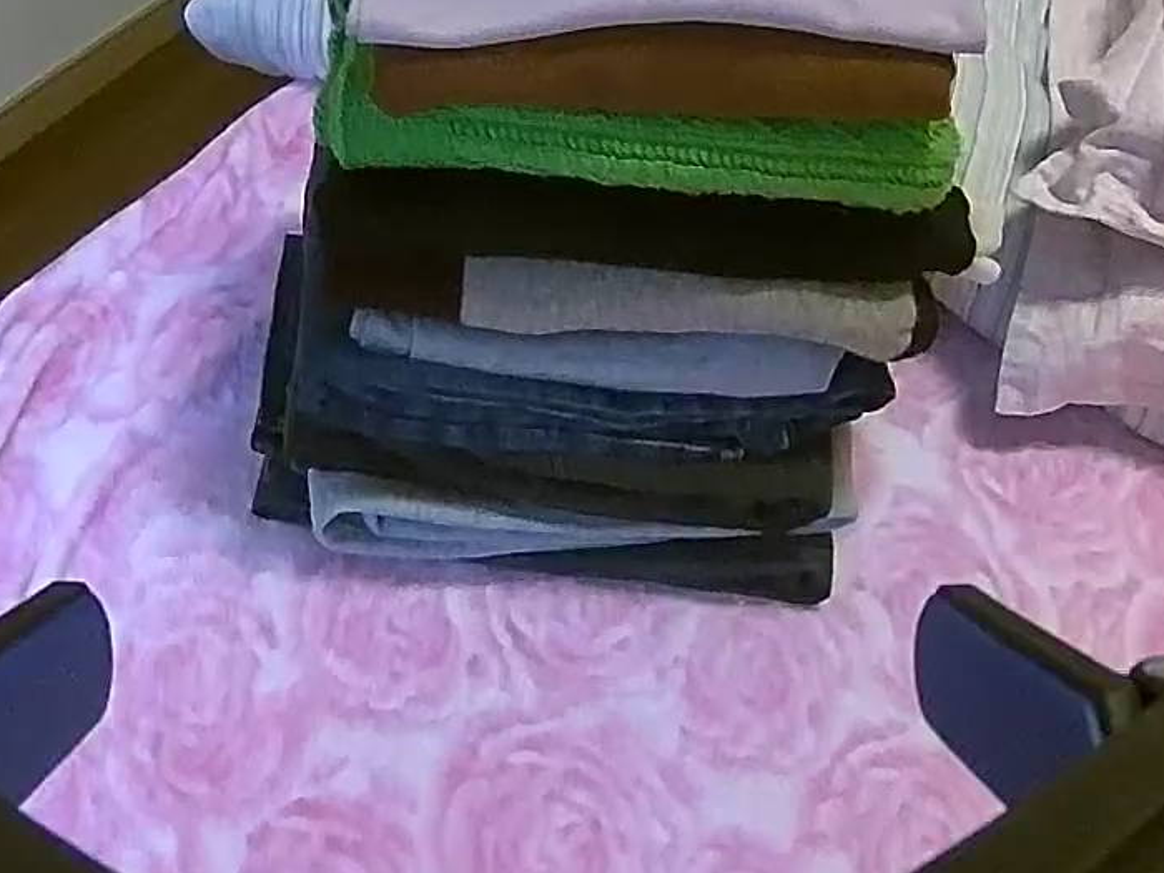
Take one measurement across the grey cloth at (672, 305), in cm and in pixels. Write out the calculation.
Physical size ≈ 20.8 cm
Opposite edges: (461, 291), (917, 323)
Apparent size = √((917 - 461)² + (323 - 291)²) = 457 px
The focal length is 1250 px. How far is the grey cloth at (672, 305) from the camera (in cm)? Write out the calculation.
Depth = focal length × physical size / apparent size = 1250 × 20.8 / 457 = 56.9 cm
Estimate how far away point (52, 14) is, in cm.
163.6
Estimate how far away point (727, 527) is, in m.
0.617
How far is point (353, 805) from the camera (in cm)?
54.3
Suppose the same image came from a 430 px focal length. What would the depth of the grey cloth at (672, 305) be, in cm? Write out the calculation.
Depth = focal length × physical size / apparent size = 430 × 20.8 / 457 = 19.6 cm
